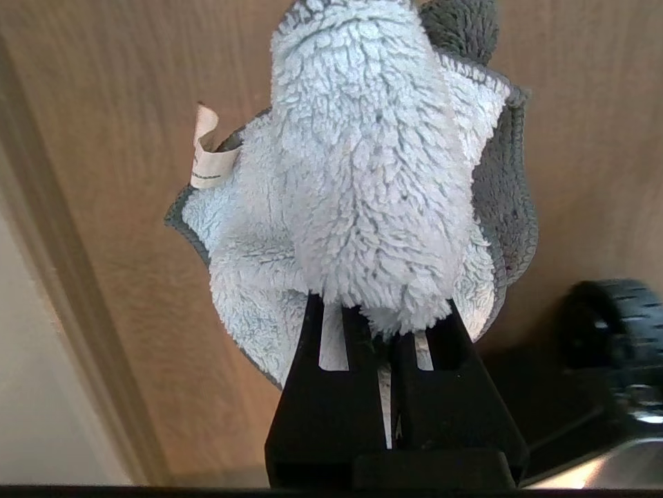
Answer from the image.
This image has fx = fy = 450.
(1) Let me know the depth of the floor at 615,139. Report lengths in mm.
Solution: 453 millimeters
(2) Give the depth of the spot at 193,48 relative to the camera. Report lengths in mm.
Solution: 398 millimeters
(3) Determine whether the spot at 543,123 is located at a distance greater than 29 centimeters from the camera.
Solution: yes
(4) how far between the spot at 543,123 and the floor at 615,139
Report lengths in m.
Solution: 0.080 meters
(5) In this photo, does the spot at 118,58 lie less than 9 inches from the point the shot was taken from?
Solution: no
